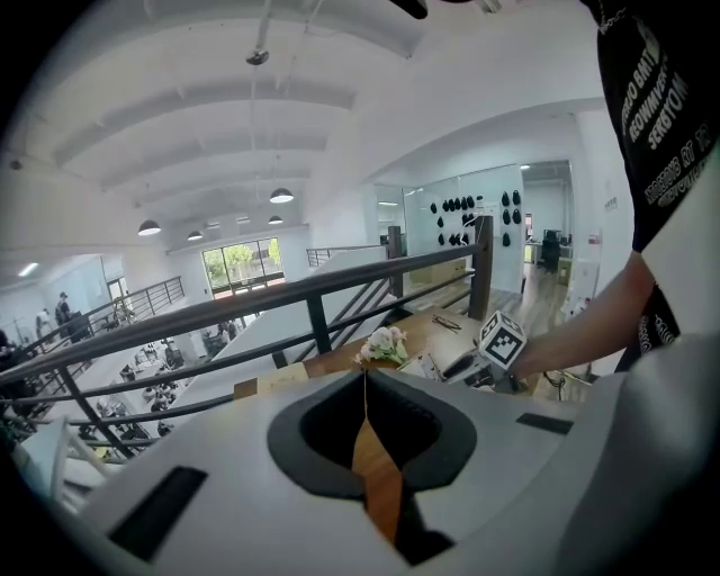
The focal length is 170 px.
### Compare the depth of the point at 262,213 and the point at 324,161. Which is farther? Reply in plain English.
Depth comparison of the point at 262,213 and the point at 324,161: the farther is the point at 262,213.

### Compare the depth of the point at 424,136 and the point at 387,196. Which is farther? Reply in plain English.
Depth comparison of the point at 424,136 and the point at 387,196: the farther is the point at 387,196.

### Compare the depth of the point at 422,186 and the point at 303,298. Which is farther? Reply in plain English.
Depth comparison of the point at 422,186 and the point at 303,298: the farther is the point at 422,186.

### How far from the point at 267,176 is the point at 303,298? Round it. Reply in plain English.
The segment joining the point at 303,298 and the point at 267,176 has a length of 5.4 metres.

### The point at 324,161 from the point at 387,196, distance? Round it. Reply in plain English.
A straight line from the point at 324,161 to the point at 387,196 would be 1.9 metres long.

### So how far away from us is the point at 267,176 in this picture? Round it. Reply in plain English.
From where the picture was taken, the point at 267,176 is about 4.1 metres away.

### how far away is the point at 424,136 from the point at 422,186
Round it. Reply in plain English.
The straight-line distance between the point at 422,186 and the point at 424,136 is 2.5 metres.

